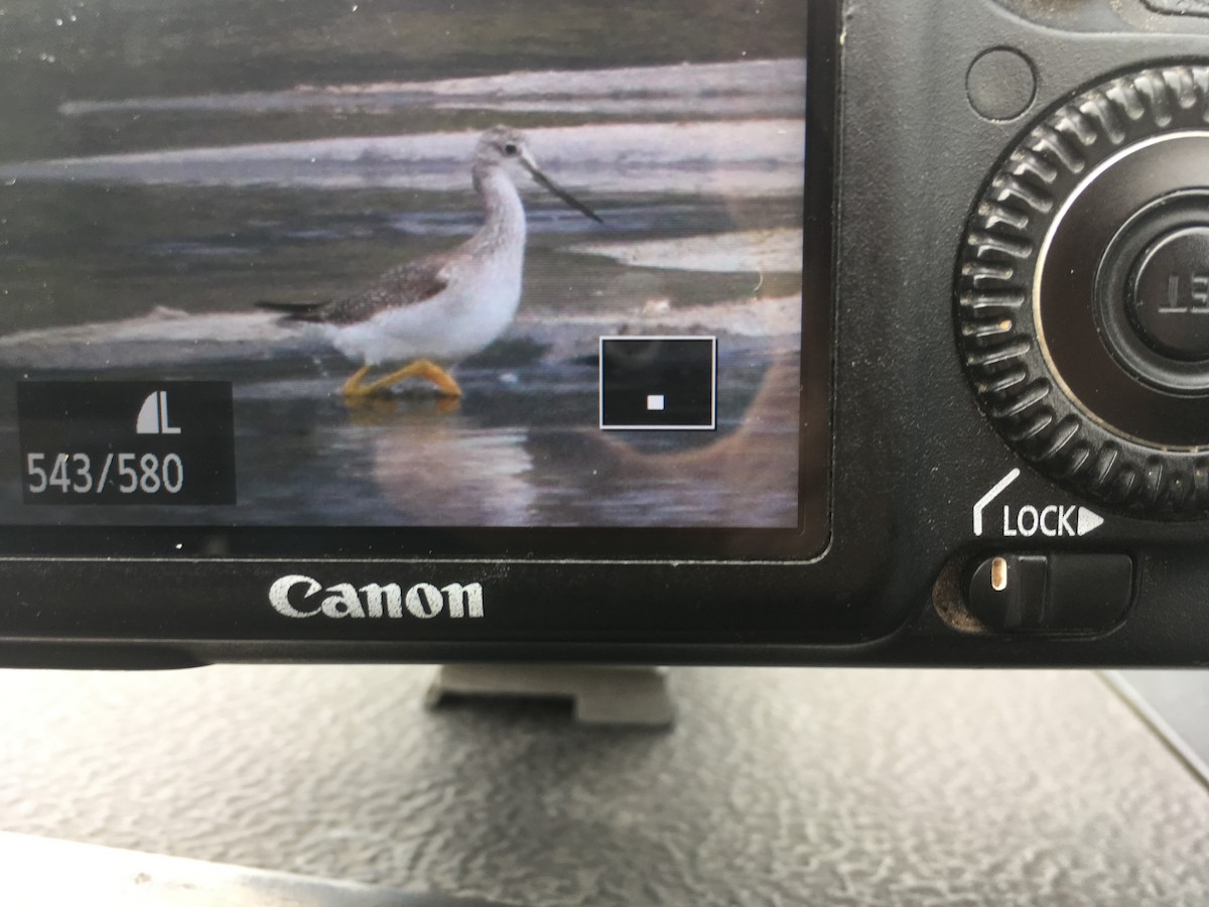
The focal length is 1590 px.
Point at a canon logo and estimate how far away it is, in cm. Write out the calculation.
Pixel: (373, 600)
Endpoints: (268, 598), (482, 603)
Size in pixels = sqrt((482 - 268)^2 + (603 - 598)^2) = 214 px
Physical size ≈ 1.6 cm
Distance from the camera = focal length * physical size / size in pixels = 1590 * 1.6 / 214 = 11.9 cm
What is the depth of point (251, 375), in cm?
11.9
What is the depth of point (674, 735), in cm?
14.3
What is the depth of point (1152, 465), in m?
0.115
